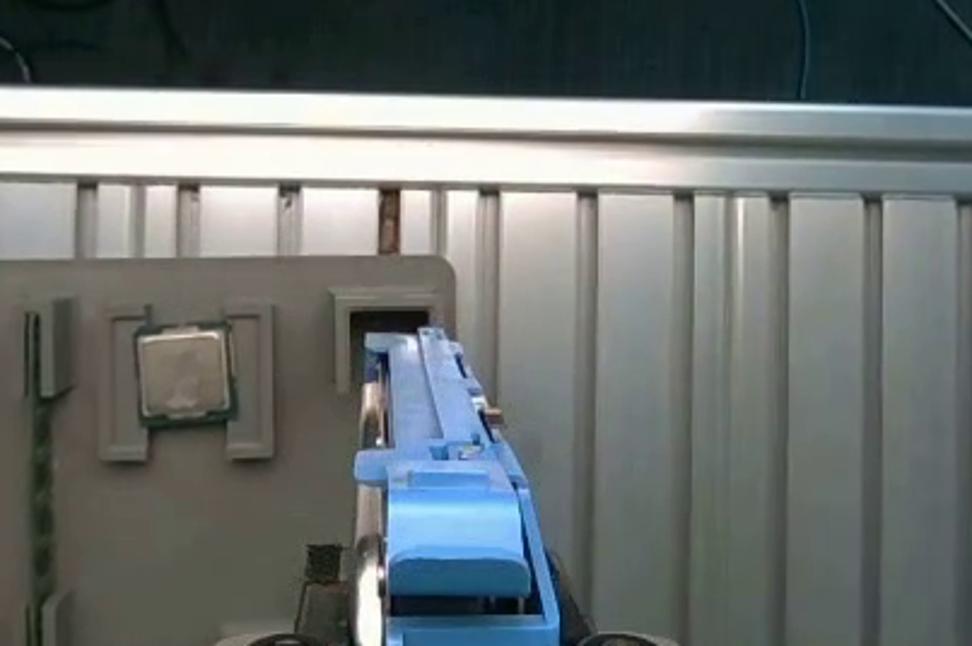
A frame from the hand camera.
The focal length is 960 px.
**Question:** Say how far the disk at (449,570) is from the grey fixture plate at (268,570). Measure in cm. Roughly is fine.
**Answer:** 27 cm

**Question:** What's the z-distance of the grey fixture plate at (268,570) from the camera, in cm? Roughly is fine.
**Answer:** 36 cm

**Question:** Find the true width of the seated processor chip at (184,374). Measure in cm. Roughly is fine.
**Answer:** 3 cm

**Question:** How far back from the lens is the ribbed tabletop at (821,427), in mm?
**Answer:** 386 mm

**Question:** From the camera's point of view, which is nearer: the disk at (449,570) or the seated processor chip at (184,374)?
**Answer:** The disk

